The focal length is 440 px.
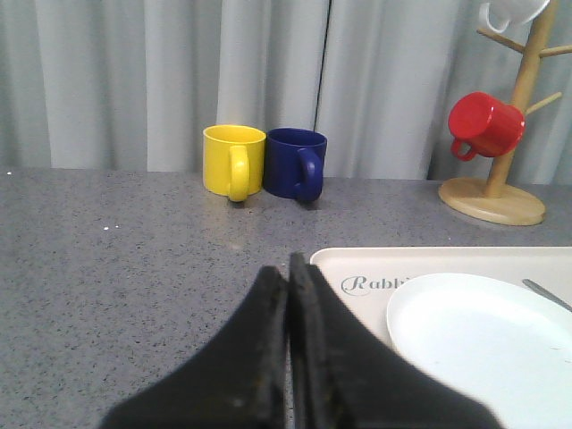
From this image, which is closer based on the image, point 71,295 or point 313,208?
point 71,295

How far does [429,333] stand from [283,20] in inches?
18.13

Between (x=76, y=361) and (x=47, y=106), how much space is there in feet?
1.38

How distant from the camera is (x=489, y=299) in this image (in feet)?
1.40

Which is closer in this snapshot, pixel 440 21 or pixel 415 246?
pixel 415 246

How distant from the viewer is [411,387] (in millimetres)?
62

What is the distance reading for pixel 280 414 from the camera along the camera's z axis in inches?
2.81

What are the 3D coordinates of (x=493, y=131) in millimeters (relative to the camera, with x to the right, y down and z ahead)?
(262, -79, 558)

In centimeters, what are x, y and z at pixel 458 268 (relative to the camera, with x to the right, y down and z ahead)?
(19.0, 8.2, 48.8)

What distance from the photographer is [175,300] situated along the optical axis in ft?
1.30

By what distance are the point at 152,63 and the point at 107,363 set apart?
1.370 feet

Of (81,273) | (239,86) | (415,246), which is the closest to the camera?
(81,273)

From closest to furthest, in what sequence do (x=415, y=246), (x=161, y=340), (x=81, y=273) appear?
(x=161, y=340), (x=81, y=273), (x=415, y=246)

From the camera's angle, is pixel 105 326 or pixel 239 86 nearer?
pixel 105 326

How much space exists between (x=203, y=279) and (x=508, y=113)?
1.413 feet

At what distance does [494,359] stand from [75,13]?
0.62 metres

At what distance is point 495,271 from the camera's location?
48.9 centimetres

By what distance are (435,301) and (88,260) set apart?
34.4 cm

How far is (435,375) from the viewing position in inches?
13.26

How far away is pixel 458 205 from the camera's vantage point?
63.8cm

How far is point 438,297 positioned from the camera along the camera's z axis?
0.42 metres

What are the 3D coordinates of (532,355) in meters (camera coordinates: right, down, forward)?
(0.205, 0.134, 0.370)

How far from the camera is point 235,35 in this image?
0.61 m
